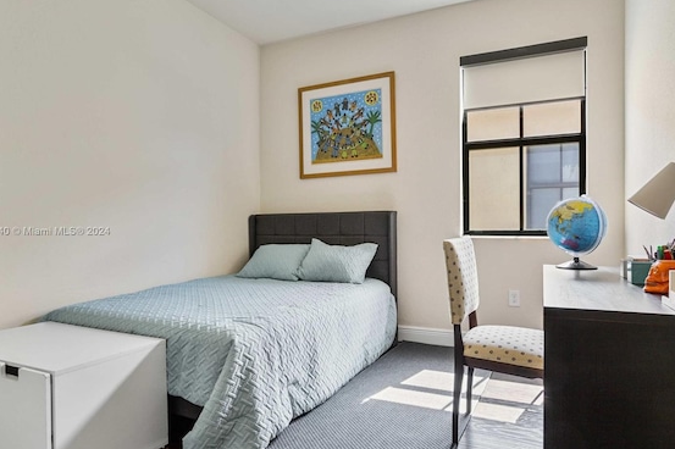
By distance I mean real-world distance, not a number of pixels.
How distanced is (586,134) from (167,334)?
293 cm

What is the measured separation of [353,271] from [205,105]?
1801mm

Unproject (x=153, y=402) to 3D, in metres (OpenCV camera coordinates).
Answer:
(-0.80, 0.77, 1.83)

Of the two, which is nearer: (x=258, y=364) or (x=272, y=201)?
(x=258, y=364)

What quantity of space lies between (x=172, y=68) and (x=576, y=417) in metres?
3.22

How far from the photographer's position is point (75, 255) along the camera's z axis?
2.48 metres

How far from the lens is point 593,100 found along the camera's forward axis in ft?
9.41

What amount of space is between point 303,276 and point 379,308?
0.64m

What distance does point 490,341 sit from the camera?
73.6 inches

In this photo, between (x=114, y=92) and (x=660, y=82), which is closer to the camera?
(x=660, y=82)

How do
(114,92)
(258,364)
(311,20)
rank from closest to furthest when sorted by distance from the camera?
1. (258,364)
2. (114,92)
3. (311,20)

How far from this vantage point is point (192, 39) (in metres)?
3.31

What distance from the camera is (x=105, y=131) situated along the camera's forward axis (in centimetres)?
268

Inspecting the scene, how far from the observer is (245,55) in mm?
3893

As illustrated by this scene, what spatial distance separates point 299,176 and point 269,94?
866 mm

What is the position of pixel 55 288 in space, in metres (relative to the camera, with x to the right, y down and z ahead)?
(-1.58, 0.36, 2.38)

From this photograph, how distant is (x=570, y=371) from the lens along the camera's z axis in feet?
3.35

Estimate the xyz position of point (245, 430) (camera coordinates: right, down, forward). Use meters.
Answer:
(-0.37, 0.84, 1.71)

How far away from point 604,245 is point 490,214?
2.60 ft

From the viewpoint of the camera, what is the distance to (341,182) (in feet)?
12.1

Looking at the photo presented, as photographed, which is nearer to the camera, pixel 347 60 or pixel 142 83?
pixel 142 83

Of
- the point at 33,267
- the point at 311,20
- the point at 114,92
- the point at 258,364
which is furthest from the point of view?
the point at 311,20

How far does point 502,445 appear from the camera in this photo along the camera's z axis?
183 centimetres
